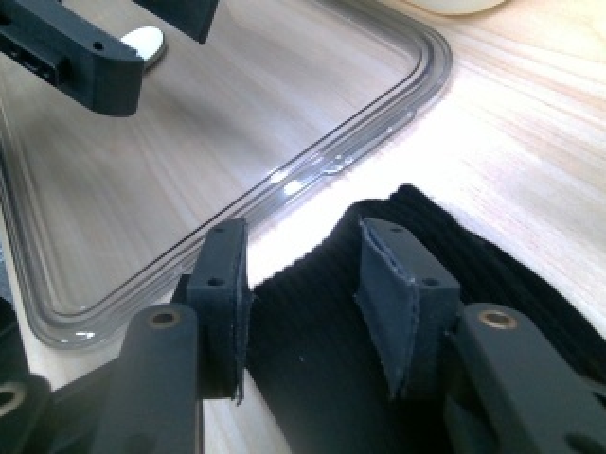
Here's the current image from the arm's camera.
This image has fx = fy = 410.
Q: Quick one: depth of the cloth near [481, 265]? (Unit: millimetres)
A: 102
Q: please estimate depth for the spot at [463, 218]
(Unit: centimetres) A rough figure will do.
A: 14
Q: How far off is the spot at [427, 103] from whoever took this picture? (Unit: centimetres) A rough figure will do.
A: 16
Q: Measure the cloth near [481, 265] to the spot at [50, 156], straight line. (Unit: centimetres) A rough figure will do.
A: 22
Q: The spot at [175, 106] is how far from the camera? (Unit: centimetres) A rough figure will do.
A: 20
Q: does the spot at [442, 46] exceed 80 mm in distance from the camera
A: Yes
